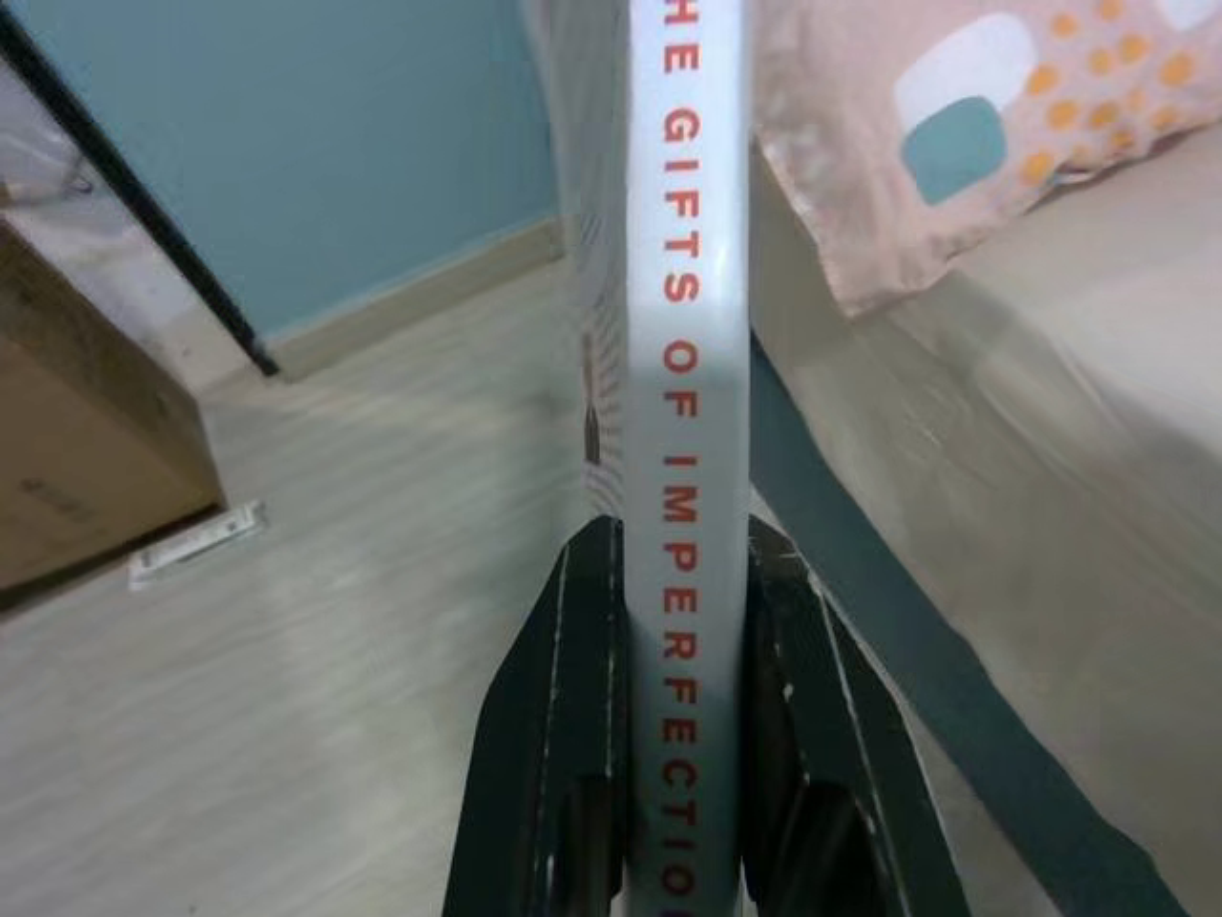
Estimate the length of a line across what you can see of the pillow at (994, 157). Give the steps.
Real size ≈ 19.5 cm
Edges: (768, 157), (1138, 157)
Size in pixels = 1138 − 768 = 370 px
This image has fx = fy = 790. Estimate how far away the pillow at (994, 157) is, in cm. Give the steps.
Depth = focal length × real size / size in pixels = 790 × 19.5 / 370 = 41.6 cm
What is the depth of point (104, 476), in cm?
79.5
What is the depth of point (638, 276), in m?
0.074
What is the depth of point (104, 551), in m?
0.869
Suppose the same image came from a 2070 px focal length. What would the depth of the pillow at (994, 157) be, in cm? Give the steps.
Depth = focal length × real size / size in pixels = 2070 × 19.5 / 370 = 109.1 cm
